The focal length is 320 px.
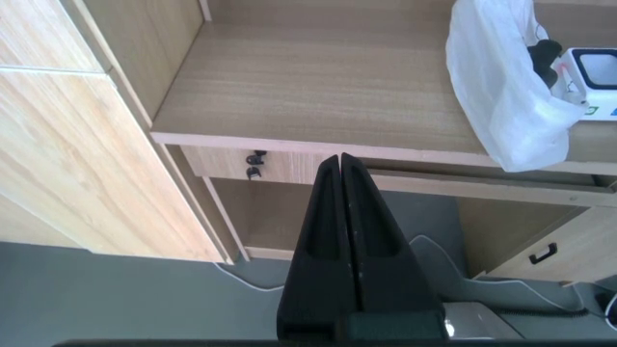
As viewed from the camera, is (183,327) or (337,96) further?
(183,327)

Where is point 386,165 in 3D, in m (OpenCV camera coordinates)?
(0.150, -0.023, 0.593)

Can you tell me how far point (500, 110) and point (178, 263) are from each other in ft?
3.530

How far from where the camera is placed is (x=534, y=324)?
100.3cm

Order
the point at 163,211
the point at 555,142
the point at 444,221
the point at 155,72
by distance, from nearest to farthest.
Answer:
the point at 555,142
the point at 155,72
the point at 163,211
the point at 444,221

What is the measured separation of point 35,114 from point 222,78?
11.85 inches

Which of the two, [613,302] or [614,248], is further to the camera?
[613,302]

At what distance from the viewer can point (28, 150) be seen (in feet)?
1.926

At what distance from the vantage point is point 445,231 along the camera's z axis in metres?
1.189

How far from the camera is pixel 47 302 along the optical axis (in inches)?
41.28

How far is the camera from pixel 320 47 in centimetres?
64.3

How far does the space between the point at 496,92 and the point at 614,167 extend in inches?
9.60

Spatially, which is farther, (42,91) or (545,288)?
(545,288)

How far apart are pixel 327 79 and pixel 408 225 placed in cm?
79.8

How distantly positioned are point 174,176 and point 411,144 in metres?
0.455

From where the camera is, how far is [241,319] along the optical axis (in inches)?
40.04

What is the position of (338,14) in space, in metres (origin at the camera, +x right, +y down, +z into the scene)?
(0.075, -0.369, 0.716)

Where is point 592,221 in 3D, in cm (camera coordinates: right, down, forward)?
(60.5, 9.3, 66.1)

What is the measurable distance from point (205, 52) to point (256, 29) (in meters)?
0.126

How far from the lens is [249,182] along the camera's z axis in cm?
101.7

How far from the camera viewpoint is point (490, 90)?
0.452 m

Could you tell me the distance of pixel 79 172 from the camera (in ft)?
2.087

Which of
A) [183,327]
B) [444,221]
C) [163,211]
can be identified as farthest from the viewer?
[444,221]
